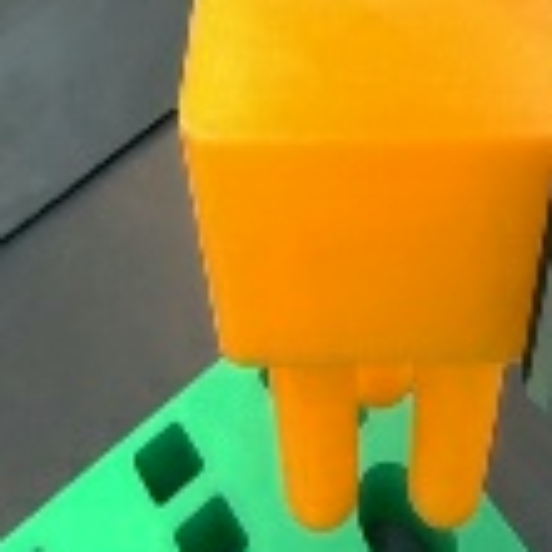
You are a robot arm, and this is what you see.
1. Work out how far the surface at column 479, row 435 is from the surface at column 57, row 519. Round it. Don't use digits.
Twenty-six centimetres.
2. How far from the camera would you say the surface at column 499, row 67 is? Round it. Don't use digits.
Twelve centimetres.
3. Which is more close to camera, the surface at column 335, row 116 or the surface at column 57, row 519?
The surface at column 335, row 116.
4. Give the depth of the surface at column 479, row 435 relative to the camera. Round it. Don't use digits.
Sixteen centimetres.
